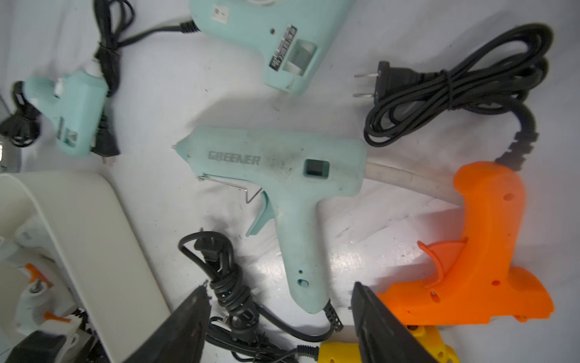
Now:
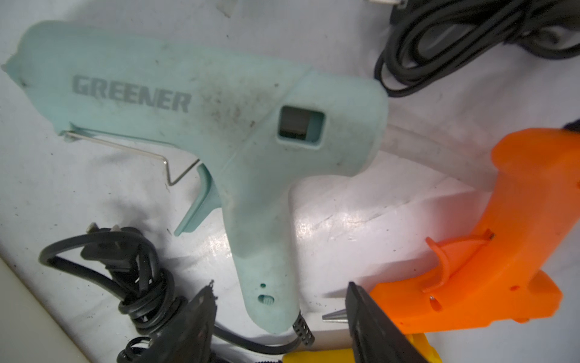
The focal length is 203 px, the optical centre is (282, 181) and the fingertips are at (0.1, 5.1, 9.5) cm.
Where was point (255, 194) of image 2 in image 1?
[293, 208]
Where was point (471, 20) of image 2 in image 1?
[423, 99]
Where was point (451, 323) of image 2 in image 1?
[454, 317]
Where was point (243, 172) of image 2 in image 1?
[287, 195]
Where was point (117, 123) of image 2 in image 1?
[225, 172]
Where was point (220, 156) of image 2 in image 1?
[273, 187]
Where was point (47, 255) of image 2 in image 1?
[180, 244]
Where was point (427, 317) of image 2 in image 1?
[429, 307]
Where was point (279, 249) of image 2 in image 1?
[310, 245]
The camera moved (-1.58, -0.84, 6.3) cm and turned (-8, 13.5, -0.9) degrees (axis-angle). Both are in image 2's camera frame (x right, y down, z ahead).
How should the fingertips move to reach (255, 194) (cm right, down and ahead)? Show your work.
In image 1: (293, 208)
Lens distortion: small, but non-square pixels can throw off triangulation
Depth by eye: about 8.7 cm
Right of the camera = (x - centre x) * depth / focal length = (255 - 282) * 8.7 / 203 = -1.2 cm
Down from the camera = (y - centre y) * depth / focal length = (194 - 181) * 8.7 / 203 = 0.6 cm
Offset = (right, down, depth) - fingertips = (-1.2, 0.6, 8.7) - (0.1, 5.1, 9.5) = (-1.3, -4.5, -0.8) cm
Between the fingers? no
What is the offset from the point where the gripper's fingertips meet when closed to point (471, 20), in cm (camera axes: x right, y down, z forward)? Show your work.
In image 1: (423, 99)
Lens distortion: small
With the camera's turn undone = (423, 99) rotated by (8, -13.5, 0.9) degrees = (369, 79)
Parallax in x = 369 - 471 = -102 px
Pixels from centre = 369 - 282 = 87 px
Depth = (focal length * move right - pixels from centre * move ahead) / parallax = (203 * (-1.58) - 87 * 6.3) / (-102) = (-320.74 - 548.1) / (-102) = -868.84 / (-102) = 8.5 cm
Right of the camera: about 8.0 cm
Down from the camera: about -6.3 cm
Offset = (right, down, depth) - fingertips = (8.0, -6.3, 8.5) - (0.1, 5.1, 9.5) = (7.9, -11.4, -1.0) cm
Between the fingers? no
